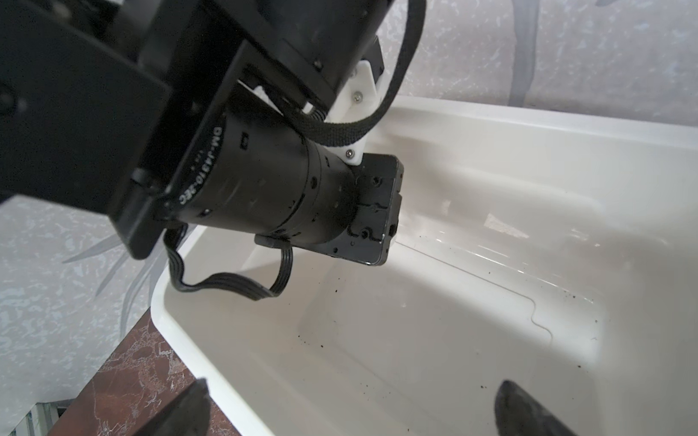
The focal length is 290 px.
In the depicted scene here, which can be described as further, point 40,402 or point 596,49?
point 40,402

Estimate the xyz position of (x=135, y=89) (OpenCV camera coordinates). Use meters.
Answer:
(-0.051, -0.029, 0.070)

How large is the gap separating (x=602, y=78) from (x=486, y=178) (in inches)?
8.45

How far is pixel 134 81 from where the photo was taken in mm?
69

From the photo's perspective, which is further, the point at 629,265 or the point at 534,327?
the point at 534,327

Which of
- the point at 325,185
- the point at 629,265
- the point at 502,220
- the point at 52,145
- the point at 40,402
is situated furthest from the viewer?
the point at 40,402

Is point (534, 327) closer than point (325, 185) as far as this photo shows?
No

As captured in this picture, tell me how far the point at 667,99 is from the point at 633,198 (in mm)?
216

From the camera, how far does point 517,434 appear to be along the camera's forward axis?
79 mm

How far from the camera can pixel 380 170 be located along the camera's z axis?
185 millimetres

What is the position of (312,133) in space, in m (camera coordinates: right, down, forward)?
(-0.017, -0.036, 0.134)

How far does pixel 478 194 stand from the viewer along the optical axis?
253 mm

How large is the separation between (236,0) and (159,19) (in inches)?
0.82

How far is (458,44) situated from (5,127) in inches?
17.39

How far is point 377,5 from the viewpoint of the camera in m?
0.107

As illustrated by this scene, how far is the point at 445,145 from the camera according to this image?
23.3cm

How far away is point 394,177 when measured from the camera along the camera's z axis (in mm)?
181

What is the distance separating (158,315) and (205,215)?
0.159m

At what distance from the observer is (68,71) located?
6.1 centimetres

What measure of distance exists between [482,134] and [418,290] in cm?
17.9

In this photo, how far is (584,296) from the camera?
267mm

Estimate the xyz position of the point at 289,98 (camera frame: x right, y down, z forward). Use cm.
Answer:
(-2.2, -4.2, 10.9)

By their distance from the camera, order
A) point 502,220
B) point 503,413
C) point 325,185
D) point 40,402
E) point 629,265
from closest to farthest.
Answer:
point 503,413, point 325,185, point 629,265, point 502,220, point 40,402
